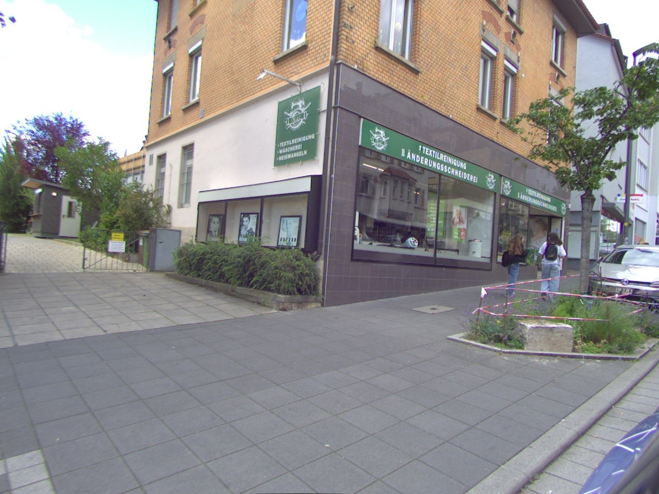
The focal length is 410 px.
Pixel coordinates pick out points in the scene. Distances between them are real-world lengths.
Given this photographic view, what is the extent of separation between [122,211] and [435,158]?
9.69 meters

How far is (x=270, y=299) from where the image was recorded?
25.1 ft

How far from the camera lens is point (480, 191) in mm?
13341

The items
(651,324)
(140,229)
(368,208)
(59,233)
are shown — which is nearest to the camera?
(651,324)

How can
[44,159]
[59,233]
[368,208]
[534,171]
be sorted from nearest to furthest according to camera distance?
[368,208] < [534,171] < [59,233] < [44,159]

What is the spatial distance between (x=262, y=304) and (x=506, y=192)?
9118 millimetres

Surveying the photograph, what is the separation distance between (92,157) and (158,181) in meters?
4.36

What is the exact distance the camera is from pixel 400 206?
10.2 metres

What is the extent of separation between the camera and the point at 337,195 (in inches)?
321

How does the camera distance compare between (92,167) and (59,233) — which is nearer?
(92,167)

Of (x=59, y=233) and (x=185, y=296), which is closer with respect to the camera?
(x=185, y=296)

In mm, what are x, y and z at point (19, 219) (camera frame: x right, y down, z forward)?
(-30052, -2543, 37643)

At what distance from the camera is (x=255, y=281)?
846 centimetres

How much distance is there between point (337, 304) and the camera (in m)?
8.28

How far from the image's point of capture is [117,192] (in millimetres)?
15035

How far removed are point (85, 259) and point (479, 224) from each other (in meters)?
12.4

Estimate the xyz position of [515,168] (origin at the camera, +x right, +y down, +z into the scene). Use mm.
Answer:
(6031, -2470, 13716)

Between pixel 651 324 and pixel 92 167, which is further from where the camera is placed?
pixel 92 167

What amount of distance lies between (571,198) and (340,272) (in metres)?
13.5

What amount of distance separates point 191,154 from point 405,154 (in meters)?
7.31

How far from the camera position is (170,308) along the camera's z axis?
693 centimetres

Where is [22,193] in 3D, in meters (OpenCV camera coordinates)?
(-24.35, -4.06, 30.83)

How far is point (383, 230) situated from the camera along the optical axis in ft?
48.2
